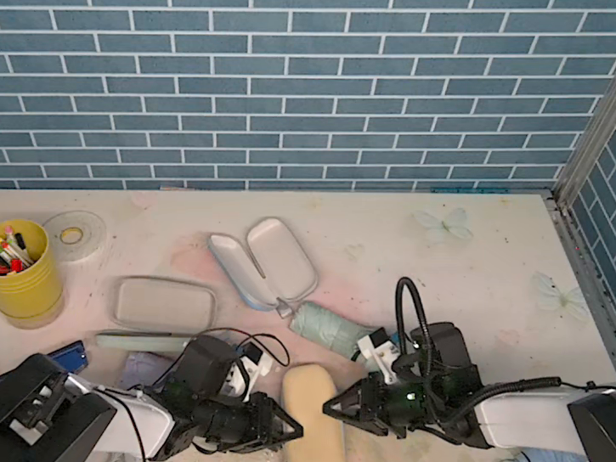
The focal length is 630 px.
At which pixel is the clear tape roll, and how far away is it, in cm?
(74, 236), 116.5 cm
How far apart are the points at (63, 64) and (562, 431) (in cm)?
90.5
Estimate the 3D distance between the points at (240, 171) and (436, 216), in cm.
39.2
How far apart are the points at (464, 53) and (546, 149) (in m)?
0.303
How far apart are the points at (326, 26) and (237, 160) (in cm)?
31.8
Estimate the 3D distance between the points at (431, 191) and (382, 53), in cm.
35.0
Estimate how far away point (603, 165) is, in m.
1.174
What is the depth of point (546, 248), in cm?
117.4
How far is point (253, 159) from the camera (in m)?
1.212
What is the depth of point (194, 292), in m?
1.048
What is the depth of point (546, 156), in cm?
121.3
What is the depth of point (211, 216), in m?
1.204
